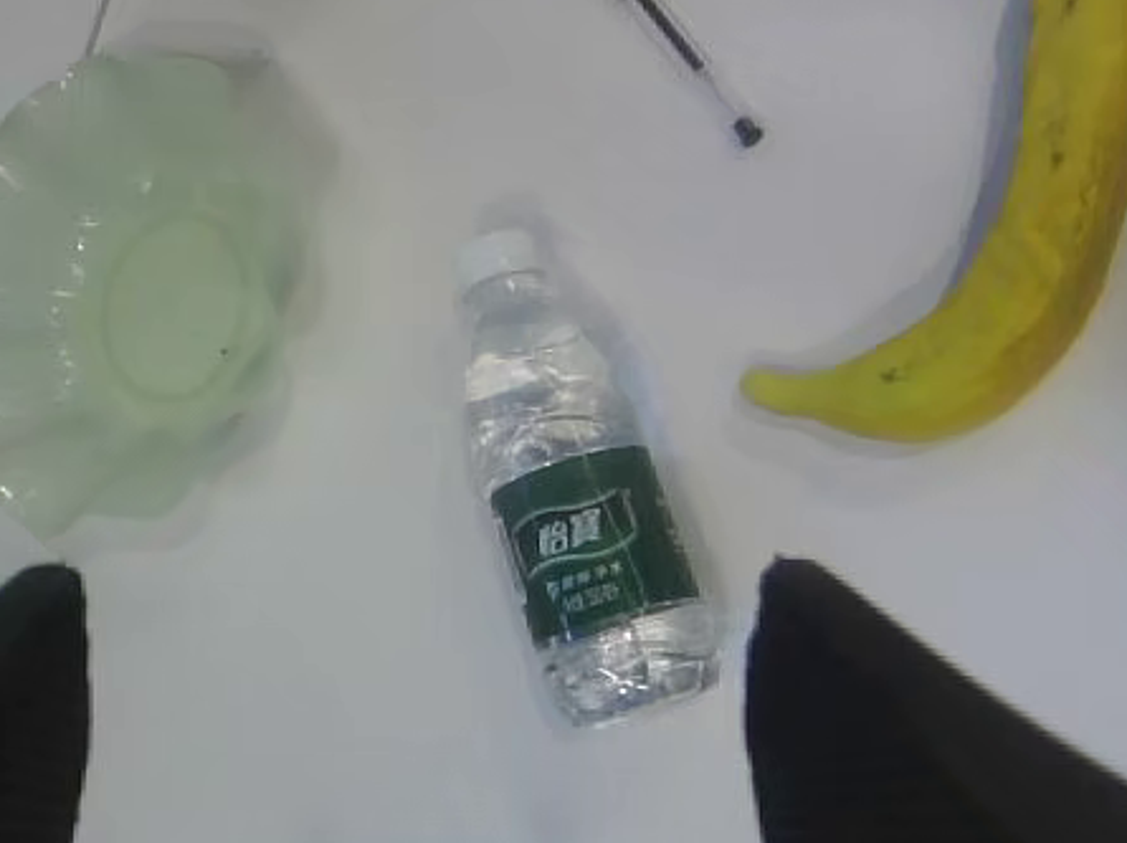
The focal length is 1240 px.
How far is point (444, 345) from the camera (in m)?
0.52
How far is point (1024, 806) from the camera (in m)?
0.08
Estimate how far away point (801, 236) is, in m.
0.45
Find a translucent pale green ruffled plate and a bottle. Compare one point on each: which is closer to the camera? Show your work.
Translucent pale green ruffled plate: at (117, 264), depth ≈ 62.0 cm
Bottle: at (619, 616), depth ≈ 40.7 cm
Depths: 40.7 < 62.0
Closer to the camera: bottle
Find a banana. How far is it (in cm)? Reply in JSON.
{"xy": [956, 370], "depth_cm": 38.4}
